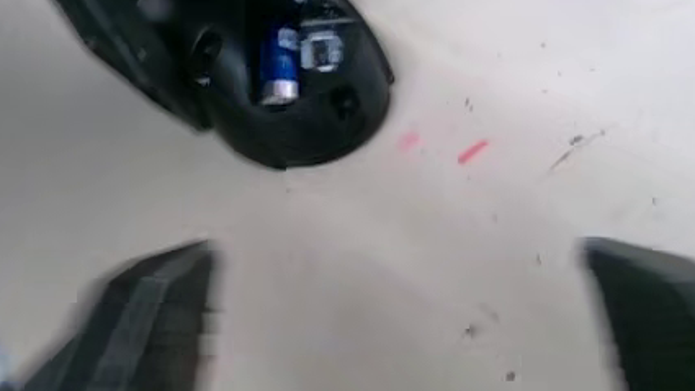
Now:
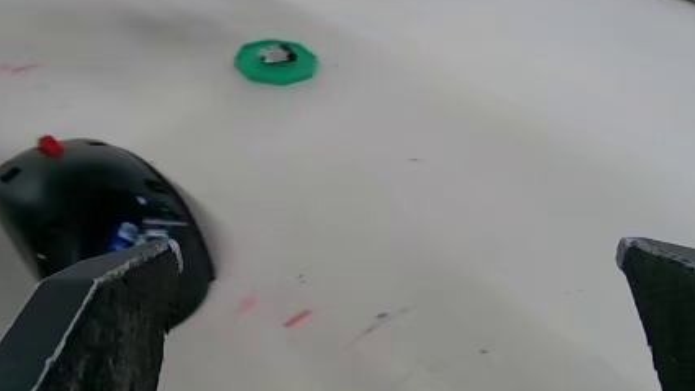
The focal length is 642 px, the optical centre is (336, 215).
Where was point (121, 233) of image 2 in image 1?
[282, 41]
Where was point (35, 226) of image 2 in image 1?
[186, 49]
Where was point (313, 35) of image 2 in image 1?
out of view
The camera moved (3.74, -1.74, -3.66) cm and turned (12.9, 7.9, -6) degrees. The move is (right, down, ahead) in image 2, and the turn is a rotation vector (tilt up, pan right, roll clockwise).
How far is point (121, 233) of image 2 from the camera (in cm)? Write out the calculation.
Match in image 1: (282, 41)
Lens distortion: small
With the camera's turn undone = (282, 41) rotated by (-12.9, -7.9, 6) degrees = (205, 179)
Parallax in x = 205 - 121 = 84 px
Pixels from centre = 205 - 336 = -131 px
Depth = (focal length * move right - pixels from centre * move ahead) / parallax = (642 * 3.74 - (-131) * (-3.66)) / 84 = (2401.08 - 479.46) / 84 = 1921.62 / 84 = 22.9 cm
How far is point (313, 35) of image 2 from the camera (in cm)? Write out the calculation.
Match in image 1: out of view, so can't triangulate
Estimated depth: about 39.8 cm
